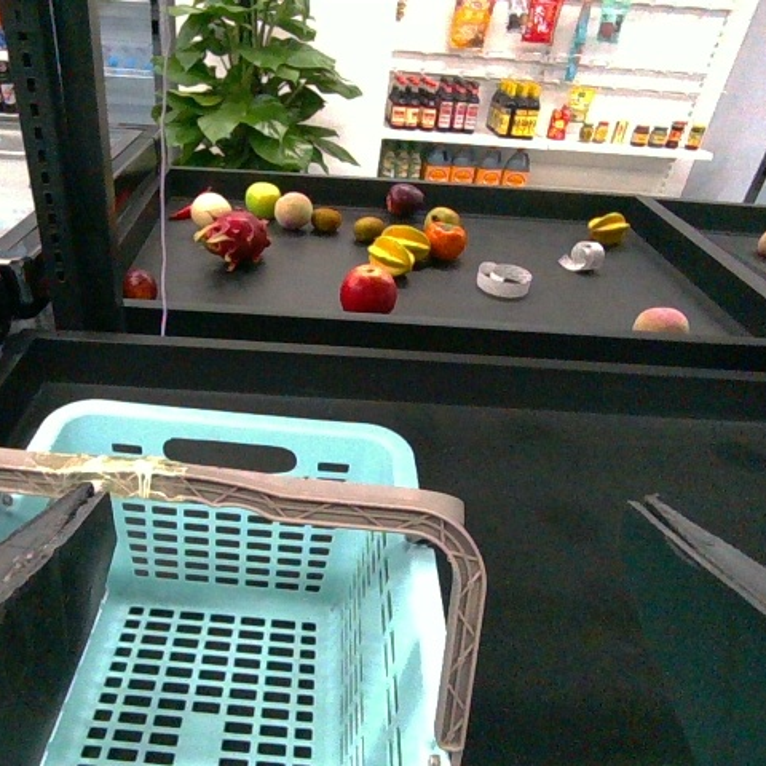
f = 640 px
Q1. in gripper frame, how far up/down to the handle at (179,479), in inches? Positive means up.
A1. -4.1

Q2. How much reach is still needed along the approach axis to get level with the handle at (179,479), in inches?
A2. 5.6

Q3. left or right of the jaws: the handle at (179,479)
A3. left

